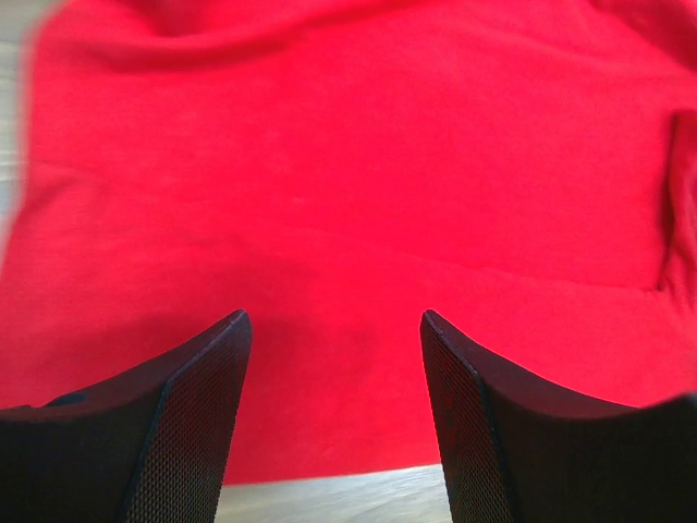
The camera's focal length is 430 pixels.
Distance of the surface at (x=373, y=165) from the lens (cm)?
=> About 22cm
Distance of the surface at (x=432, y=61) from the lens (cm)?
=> About 24cm
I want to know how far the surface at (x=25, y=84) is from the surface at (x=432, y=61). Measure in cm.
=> About 19cm
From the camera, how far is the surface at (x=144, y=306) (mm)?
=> About 176mm
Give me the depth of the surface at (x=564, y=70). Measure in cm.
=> About 27cm
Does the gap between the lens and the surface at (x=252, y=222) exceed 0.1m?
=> Yep
